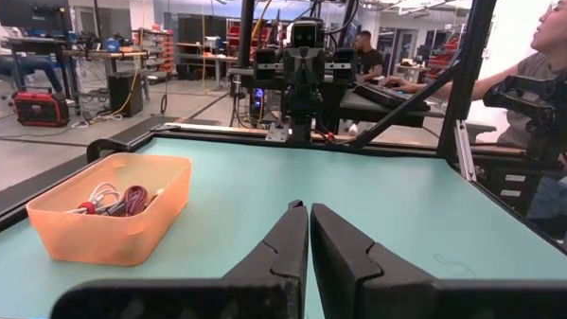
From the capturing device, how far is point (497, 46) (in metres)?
3.24

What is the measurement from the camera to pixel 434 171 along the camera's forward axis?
0.68 meters

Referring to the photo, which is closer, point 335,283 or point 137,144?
point 335,283

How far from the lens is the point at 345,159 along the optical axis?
2.336ft

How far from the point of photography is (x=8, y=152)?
84.79 inches

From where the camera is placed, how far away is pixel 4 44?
3.13 metres

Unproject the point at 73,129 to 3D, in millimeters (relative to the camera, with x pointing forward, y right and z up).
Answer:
(2629, -1826, 263)

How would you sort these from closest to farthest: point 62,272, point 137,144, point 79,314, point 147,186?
point 79,314 < point 62,272 < point 147,186 < point 137,144

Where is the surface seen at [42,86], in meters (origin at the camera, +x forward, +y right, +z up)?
(3.271, -2.613, 0.789)

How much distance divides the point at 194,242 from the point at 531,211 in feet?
2.88

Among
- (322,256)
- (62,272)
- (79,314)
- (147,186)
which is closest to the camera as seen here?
(79,314)

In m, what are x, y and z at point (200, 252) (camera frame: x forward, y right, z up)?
(0.388, -0.106, -0.118)

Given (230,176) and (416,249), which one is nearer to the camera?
(416,249)

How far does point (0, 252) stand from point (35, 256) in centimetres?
4.3

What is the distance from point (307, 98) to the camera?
71.4cm

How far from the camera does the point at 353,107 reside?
2.890 ft

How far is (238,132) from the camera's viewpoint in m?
0.80

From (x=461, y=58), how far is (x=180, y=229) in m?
0.66

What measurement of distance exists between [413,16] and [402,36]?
25.8 cm

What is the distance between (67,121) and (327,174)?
10.582 ft

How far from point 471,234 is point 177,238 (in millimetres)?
440

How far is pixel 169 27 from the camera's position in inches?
167.24
